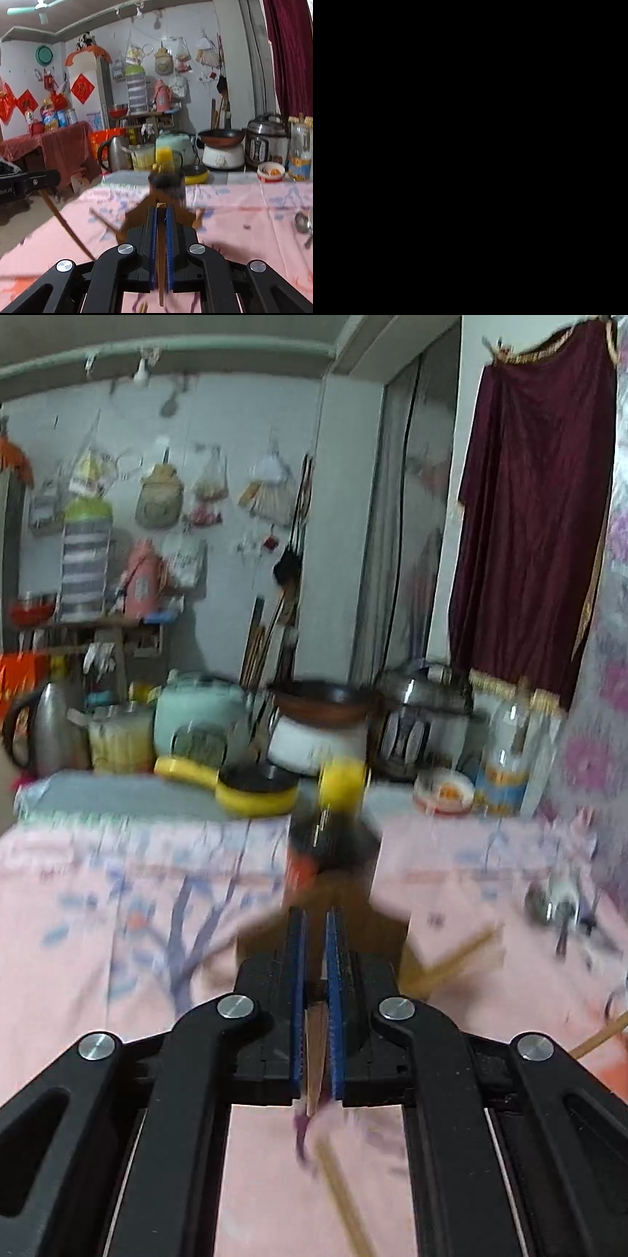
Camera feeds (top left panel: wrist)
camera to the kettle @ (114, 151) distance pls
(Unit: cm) 115.4 cm
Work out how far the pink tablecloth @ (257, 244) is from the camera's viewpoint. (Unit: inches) 15.9 in
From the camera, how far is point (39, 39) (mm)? 2269 mm
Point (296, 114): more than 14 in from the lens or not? yes
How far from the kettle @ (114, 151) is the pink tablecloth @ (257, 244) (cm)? 93.5 cm
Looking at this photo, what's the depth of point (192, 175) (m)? 0.812 m
